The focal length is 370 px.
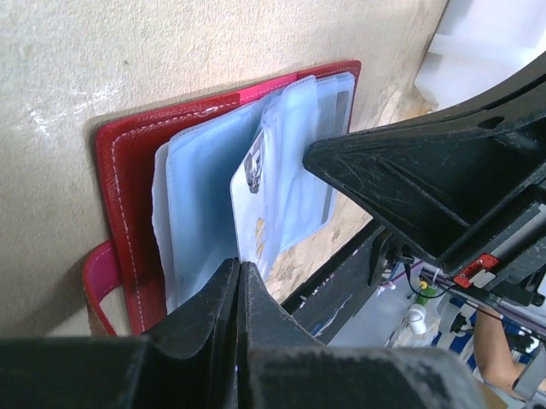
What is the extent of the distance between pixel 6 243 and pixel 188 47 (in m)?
0.081

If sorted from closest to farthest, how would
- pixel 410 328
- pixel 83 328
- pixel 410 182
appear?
pixel 83 328
pixel 410 182
pixel 410 328

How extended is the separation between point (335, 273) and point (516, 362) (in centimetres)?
122.6

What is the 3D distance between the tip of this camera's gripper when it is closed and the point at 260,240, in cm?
1.9

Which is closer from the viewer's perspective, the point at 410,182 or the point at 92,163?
the point at 92,163

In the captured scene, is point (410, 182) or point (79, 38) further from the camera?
point (410, 182)

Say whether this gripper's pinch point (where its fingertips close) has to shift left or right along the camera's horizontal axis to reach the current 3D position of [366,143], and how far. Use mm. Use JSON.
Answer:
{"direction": "right", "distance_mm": 56}

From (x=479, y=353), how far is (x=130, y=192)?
1425 mm

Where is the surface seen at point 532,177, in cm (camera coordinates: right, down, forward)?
(10.1, -1.0, 14.5)

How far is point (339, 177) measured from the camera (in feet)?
0.593

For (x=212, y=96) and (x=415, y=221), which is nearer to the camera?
(x=212, y=96)

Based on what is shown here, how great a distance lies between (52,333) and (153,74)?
0.305 ft

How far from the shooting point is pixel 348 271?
0.367 m

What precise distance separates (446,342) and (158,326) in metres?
1.653

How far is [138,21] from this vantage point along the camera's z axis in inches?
4.06

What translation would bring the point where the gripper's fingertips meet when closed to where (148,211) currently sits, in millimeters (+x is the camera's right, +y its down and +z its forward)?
(-31, -23, -18)

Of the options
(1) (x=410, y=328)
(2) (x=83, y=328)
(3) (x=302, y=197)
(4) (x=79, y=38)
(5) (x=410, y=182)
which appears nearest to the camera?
(4) (x=79, y=38)

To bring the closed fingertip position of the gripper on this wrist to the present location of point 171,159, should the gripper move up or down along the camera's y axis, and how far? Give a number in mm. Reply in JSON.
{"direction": "up", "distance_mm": 40}

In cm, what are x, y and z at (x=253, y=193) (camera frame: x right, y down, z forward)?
(-0.8, -0.4, 14.3)

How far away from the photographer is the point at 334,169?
0.180 meters

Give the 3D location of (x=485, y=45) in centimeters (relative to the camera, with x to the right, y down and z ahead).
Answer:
(15.7, -11.8, 27.6)

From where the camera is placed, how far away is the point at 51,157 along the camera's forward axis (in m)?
0.098

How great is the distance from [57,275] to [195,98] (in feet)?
0.248

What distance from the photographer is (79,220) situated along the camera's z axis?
0.113 metres

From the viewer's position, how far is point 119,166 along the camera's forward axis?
113 mm

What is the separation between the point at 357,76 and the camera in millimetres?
223

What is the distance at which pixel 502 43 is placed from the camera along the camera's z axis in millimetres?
270
